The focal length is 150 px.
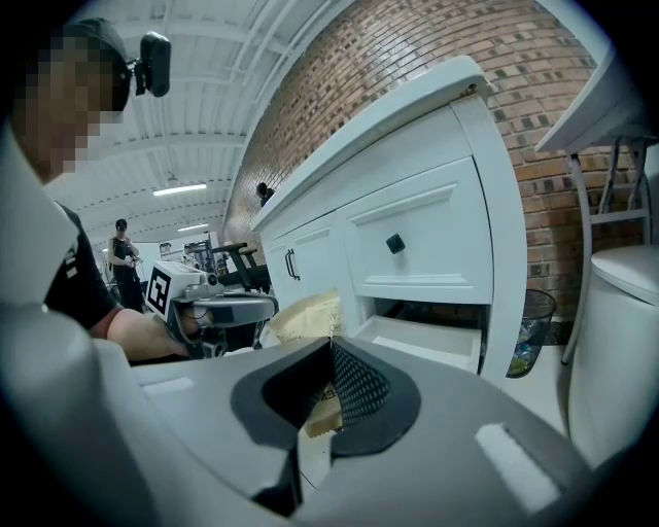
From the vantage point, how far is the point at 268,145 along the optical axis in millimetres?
1486

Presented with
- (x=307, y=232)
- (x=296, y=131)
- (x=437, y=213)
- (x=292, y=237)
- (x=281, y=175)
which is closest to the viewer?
(x=437, y=213)

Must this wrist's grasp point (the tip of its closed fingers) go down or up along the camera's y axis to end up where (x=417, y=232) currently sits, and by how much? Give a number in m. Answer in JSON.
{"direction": "up", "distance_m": 0.103}

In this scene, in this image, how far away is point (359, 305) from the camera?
15.77 inches

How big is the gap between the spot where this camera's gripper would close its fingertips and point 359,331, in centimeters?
29.2

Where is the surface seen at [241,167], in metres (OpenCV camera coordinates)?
(-1.679, -1.798, 2.443)

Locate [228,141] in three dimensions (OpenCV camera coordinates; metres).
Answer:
(-1.752, -2.074, 1.983)

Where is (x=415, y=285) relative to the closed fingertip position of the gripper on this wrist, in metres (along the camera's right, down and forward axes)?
(0.164, -0.010, 0.157)

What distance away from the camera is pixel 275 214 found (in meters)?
0.617

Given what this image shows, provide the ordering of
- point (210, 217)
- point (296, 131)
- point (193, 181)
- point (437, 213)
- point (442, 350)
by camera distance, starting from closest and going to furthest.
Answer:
point (437, 213), point (442, 350), point (296, 131), point (193, 181), point (210, 217)

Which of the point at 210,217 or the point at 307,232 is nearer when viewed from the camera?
the point at 307,232

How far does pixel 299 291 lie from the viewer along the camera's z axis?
0.640 m

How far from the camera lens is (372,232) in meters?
0.308

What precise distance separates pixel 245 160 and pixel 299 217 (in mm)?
2695

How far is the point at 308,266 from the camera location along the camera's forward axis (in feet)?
1.756

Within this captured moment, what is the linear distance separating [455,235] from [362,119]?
246 mm

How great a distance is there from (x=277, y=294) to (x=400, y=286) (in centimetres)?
75.1

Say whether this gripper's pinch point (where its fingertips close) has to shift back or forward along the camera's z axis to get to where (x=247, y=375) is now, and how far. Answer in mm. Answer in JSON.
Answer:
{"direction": "back", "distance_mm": 56}

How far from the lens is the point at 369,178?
0.279m

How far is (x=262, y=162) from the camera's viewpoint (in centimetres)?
168.6

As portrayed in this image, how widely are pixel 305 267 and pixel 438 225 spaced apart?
1.417ft

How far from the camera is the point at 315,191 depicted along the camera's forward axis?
0.410 m

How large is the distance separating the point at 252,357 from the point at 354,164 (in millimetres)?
352

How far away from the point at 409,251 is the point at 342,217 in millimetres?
173

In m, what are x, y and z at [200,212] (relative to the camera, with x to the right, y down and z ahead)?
(-3.808, -1.456, 3.668)

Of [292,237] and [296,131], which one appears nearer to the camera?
[292,237]
